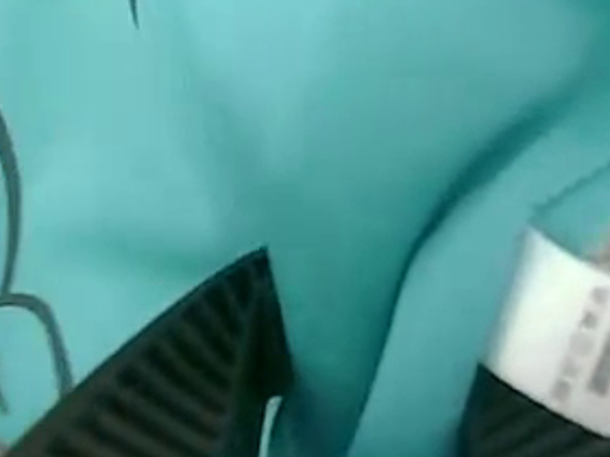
Report the point-to-point distance between the spot at 147,421 and the spot at 81,436. Give it in millimeters.
Answer: roughly 6 mm
Report the depth value at the white label at pixel 582,342. Give it in millimeters.
Answer: It's about 96 mm away.
Say the depth of the spot at 539,340. Give it in millimeters.
Answer: The spot at 539,340 sits about 99 mm away.
camera to the spot at 541,388 distance pls
Give it in millimeters.
Answer: The spot at 541,388 sits about 99 mm away.
How far is the spot at 236,323 from me, looking through this camera in millimeters?
Answer: Its depth is about 113 mm.
How far from the camera would you say the spot at 537,412 is in millimeters?
Answer: Approximately 101 mm.
Report the depth value at the spot at 147,421. Give it in millimeters.
Answer: It's roughly 99 mm from the lens.
What is the depth value of the spot at 236,379 in millimeters?
Answer: It's 105 mm away.
